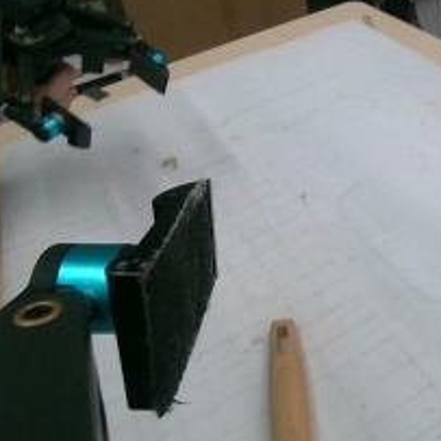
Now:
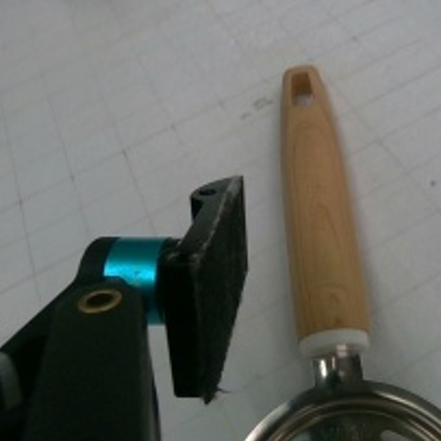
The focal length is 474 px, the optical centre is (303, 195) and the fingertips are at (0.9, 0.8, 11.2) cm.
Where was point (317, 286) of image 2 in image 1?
out of view
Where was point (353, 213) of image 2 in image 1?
[313, 428]
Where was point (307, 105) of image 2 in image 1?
[285, 349]
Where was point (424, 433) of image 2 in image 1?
out of view
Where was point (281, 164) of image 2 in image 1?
[268, 394]
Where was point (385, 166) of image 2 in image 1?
[334, 393]
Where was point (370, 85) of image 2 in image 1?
[327, 331]
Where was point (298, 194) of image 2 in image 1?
[278, 421]
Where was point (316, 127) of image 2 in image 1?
[290, 370]
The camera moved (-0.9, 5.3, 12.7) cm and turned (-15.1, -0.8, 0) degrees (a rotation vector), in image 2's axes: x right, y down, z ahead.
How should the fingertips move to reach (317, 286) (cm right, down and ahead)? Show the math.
Same point in image 1: out of view, so can't triangulate
Depth by eye ~ 13.8 cm
Right of the camera = (x - centre x) * depth / focal length = (317 - 303) * 13.8 / 474 = 0.4 cm
Down from the camera = (y - centre y) * depth / focal length = (286 - 195) * 13.8 / 474 = 2.6 cm
From the fingertips = (right, down, depth) - fingertips = (0.4, 2.6, 13.8) - (0.9, 0.8, 11.2) = (-0.5, 1.8, 2.6) cm
Would the fingertips close on that exact spot? no
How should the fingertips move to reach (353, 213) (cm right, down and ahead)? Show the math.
Same point in image 1: (313, 428)
Lens distortion: small
Without the rotation = (313, 428) rotated by (15.1, 0.8, 0) degrees = (319, 288)
Parallax in y = 288 - 213 = 75 px
Pixels from centre = 288 - 195 = 93 px
Depth = (focal length * move down - pixels from centre * move ahead) / parallax = (474 * 5.3 - 93 * 12.7) / 75 = (2512.2 - 1181.1) / 75 = 1331.1 / 75 = 17.7 cm
Right of the camera = (x - centre x) * depth / focal length = (353 - 303) * 17.7 / 474 = 1.9 cm
Down from the camera = (y - centre y) * depth / focal length = (213 - 195) * 17.7 / 474 = 0.7 cm
From the fingertips = (right, down, depth) - fingertips = (1.9, 0.7, 17.7) - (0.9, 0.8, 11.2) = (1.0, -0.1, 6.5) cm
Would the fingertips close on that exact spot? no
